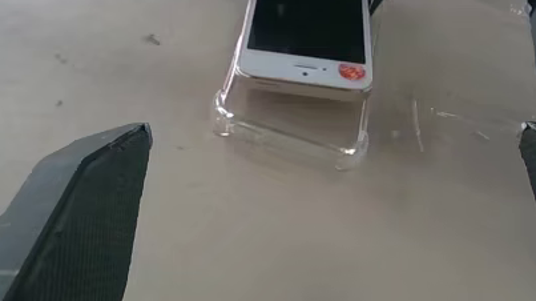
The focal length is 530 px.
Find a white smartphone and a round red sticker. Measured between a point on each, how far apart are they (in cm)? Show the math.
White smartphone: at (306, 45), depth ~ 22.3 cm
Round red sticker: at (354, 72), depth ~ 21.3 cm
Difference across the image ~ 2.3 cm
Depth difference = 22.3 - 21.3 = 1.0 cm
Distance = sqrt(difference across the image**2 + depth difference**2) = sqrt(2.3**2 + 1.0**2) = 2.5 cm
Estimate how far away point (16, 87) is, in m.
0.197
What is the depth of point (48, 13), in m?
0.230
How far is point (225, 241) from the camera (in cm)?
16.6
